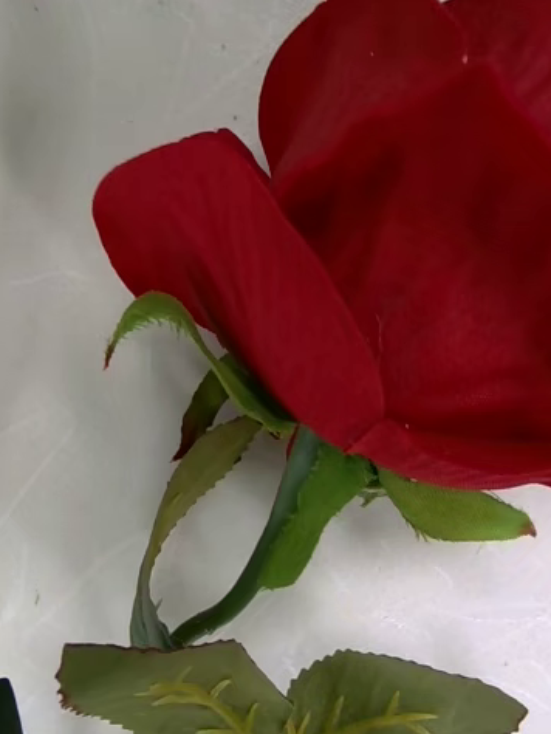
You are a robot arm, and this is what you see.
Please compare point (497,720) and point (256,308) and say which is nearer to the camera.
Point (256,308).
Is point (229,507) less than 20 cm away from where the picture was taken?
Yes.
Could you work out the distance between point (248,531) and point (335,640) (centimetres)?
3.7 cm.
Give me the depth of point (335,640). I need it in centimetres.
14.8 cm.
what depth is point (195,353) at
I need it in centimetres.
13.0 cm.
